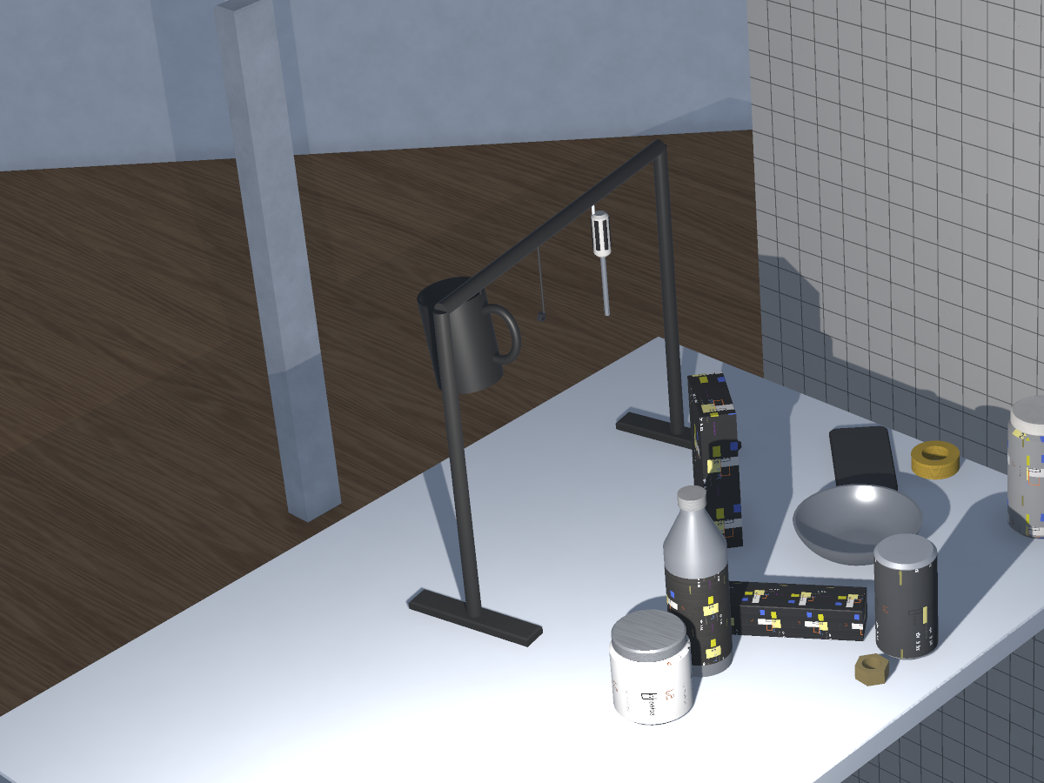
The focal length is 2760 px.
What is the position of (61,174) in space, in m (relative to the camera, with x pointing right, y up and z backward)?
(-1.040, 0.490, -6.231)

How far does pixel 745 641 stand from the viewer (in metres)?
2.978

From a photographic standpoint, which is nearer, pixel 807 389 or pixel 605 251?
pixel 605 251

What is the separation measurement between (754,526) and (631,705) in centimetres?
39.3

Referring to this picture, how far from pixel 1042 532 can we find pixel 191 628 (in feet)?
3.143

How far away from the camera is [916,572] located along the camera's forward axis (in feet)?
9.399

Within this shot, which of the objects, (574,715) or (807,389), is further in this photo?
(807,389)

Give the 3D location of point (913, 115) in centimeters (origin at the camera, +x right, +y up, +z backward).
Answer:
(48.0, 33.9, -338.9)

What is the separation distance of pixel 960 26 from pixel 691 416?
581mm

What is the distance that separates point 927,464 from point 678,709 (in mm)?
539

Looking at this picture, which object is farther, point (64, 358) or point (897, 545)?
point (64, 358)

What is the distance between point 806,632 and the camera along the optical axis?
296.9 centimetres

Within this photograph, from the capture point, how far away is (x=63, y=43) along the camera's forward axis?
610.6cm

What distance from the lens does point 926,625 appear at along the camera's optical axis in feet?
9.527

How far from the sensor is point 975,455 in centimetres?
355.5

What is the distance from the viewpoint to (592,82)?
19.988 ft

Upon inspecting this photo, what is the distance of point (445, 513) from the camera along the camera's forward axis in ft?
10.666
